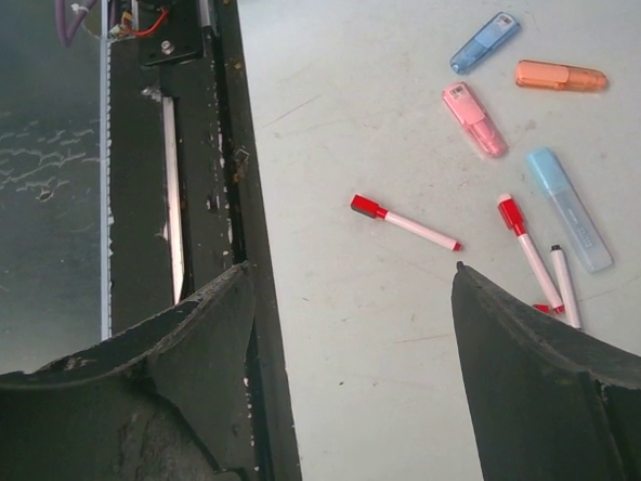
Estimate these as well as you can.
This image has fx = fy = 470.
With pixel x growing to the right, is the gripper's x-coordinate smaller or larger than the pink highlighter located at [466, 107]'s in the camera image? smaller
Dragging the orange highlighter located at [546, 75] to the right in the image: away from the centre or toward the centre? away from the centre
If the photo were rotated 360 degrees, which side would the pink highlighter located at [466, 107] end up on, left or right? right
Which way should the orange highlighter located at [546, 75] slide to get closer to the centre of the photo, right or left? left
